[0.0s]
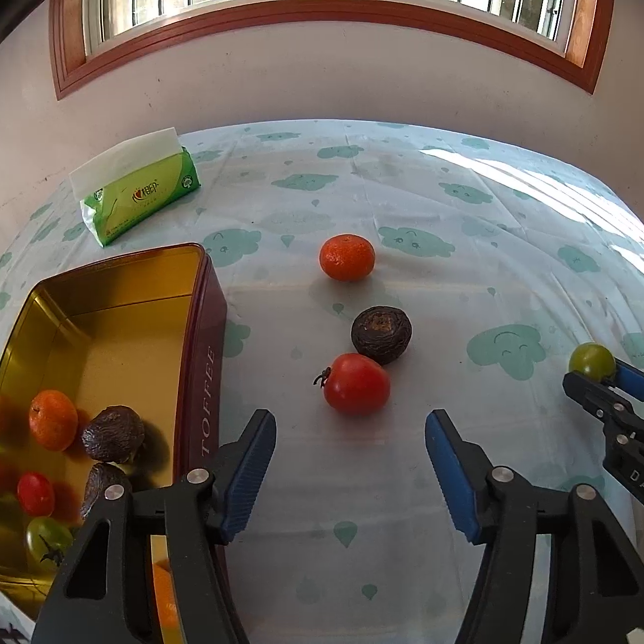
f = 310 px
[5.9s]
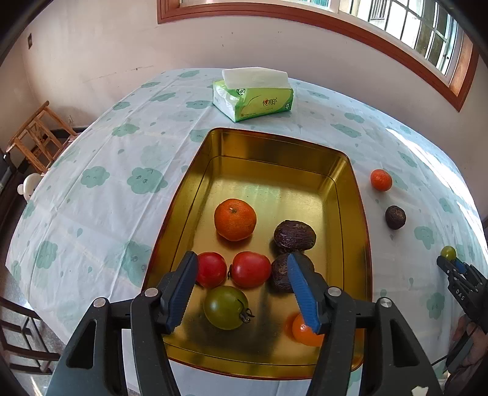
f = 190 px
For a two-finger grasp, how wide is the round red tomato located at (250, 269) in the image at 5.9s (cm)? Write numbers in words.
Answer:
Three centimetres.
